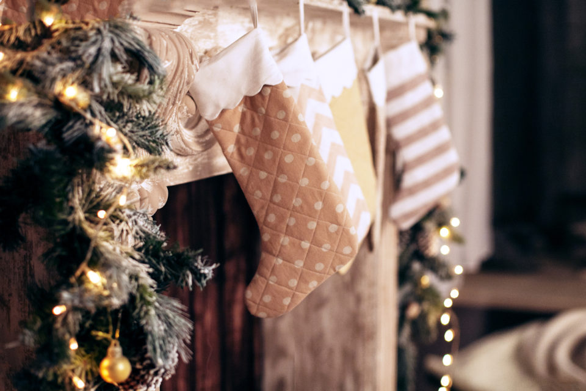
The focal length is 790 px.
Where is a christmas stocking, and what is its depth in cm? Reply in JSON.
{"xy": [275, 175], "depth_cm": 122.7}
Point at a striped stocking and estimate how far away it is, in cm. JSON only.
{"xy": [417, 137], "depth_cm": 173.8}
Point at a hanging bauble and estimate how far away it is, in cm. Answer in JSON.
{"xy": [115, 365], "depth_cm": 96.6}
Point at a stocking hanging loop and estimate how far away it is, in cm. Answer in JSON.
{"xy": [376, 32], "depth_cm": 159.1}
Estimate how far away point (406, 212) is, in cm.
176.5
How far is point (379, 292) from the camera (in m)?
1.754
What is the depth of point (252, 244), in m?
1.744
